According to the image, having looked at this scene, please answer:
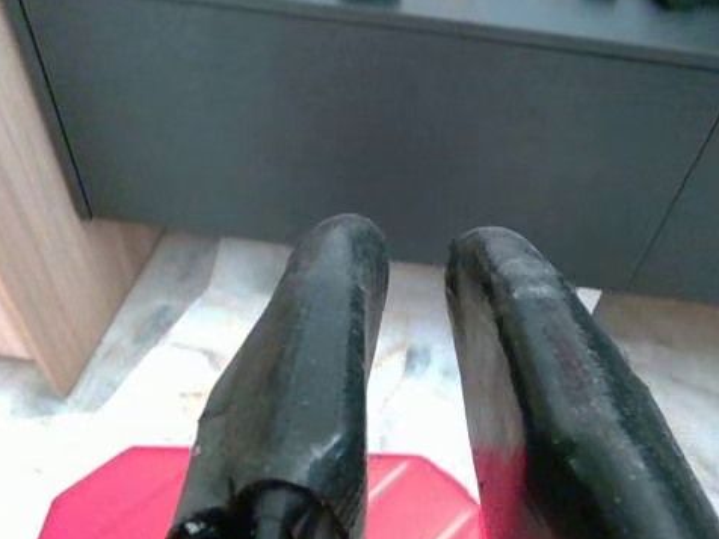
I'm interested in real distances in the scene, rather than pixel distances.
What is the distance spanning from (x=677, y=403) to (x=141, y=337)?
0.879 metres

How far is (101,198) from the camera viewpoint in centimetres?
84.5

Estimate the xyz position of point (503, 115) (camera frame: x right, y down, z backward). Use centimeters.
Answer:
(16.1, -17.4, -67.9)

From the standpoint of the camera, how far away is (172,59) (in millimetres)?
685

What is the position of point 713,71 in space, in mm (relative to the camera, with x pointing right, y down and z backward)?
(366, -205, -615)

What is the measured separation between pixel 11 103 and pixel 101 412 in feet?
1.458

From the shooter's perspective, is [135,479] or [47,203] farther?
[47,203]

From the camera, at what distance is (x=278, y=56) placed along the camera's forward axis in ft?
2.191

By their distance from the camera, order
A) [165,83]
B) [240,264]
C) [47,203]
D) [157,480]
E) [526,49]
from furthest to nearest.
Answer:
[240,264]
[47,203]
[165,83]
[526,49]
[157,480]

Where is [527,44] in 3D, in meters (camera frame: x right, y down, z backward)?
(0.173, -0.233, -0.622)

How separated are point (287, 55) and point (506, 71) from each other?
23.7cm

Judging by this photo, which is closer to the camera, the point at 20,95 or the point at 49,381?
the point at 20,95

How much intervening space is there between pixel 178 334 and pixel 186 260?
17.5 cm

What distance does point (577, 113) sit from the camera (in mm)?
665

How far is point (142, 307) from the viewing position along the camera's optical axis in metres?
1.048

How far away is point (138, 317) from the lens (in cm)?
102.9

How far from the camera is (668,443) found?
0.216 ft

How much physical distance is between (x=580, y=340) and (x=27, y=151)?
82.1 centimetres

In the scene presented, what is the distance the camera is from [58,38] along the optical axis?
68.5 cm

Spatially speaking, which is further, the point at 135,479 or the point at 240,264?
the point at 240,264

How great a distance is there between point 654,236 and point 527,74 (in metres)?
0.284

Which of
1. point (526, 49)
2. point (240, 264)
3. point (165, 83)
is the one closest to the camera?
point (526, 49)

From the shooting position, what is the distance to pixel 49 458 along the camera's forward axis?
0.846 metres
